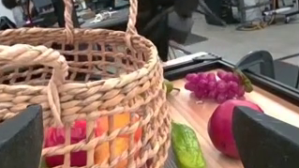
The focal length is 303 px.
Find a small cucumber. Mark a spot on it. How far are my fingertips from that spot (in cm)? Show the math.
Where the fingertips would meet: at (144, 116), depth: about 10.9 cm
Small cucumber: at (188, 152), depth: about 40.2 cm
Forward = object depth - fingertip depth = 40.2 - 10.9 = 29.3 cm
Right of the fingertips: about 8.7 cm
Down from the fingertips: about 9.9 cm
Straight-line distance = sqrt(forward^2 + right^2 + down^2) = sqrt(29.3^2 + 8.7^2 + 9.9^2) = 32.1 cm
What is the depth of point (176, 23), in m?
0.557
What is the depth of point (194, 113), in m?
0.580
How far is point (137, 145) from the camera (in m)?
0.279
